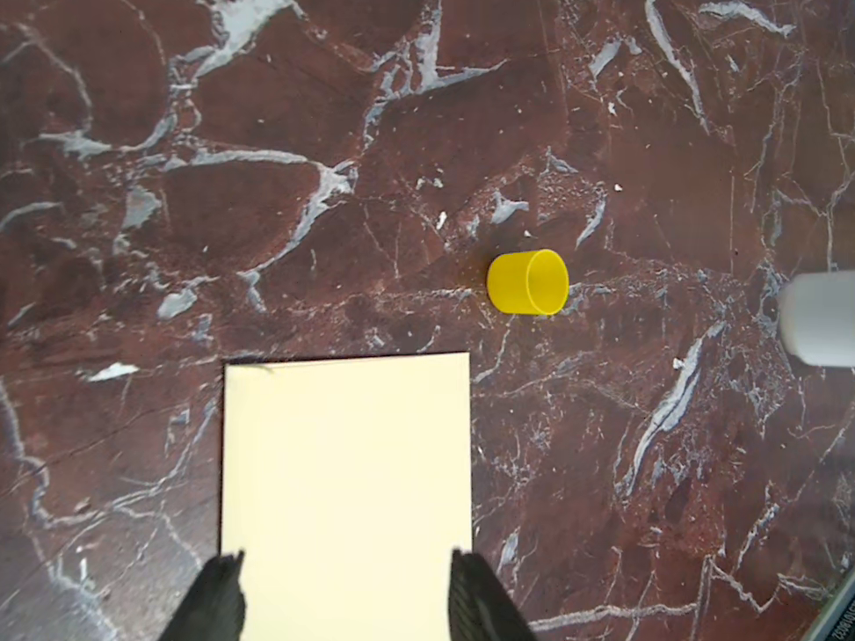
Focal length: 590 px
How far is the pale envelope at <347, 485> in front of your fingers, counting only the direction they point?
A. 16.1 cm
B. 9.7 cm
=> B
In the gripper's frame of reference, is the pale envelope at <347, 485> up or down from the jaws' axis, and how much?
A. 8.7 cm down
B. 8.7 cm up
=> A
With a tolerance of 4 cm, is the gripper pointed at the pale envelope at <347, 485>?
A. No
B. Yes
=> A
